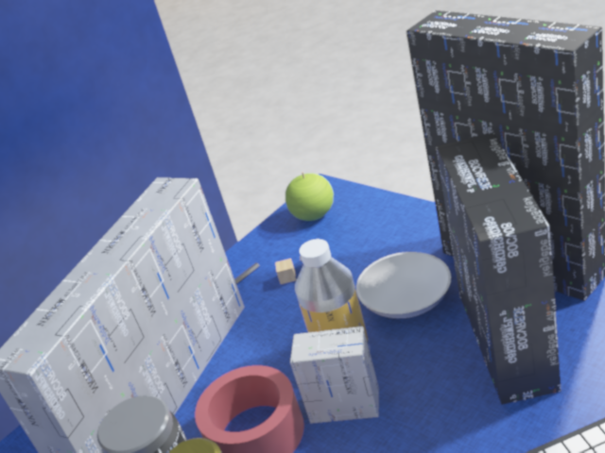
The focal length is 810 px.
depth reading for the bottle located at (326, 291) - 83cm
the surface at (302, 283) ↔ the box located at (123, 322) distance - 19cm
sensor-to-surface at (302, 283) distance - 85cm
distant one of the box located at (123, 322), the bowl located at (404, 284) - the bowl
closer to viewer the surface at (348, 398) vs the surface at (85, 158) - the surface at (348, 398)
